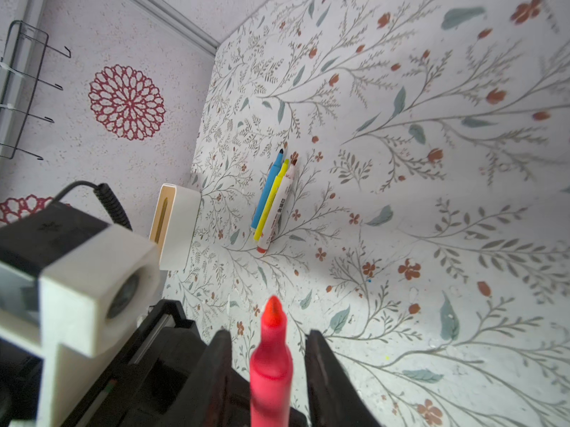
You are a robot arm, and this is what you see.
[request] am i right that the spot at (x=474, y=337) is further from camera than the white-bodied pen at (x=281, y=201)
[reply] no
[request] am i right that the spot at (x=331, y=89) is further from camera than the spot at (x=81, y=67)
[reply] no
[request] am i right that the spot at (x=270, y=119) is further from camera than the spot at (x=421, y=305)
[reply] yes
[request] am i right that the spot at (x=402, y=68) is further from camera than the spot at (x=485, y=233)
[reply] yes
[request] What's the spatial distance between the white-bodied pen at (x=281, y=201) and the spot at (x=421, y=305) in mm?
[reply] 192 millimeters
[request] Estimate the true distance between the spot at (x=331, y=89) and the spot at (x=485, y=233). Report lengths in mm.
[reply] 225 millimeters
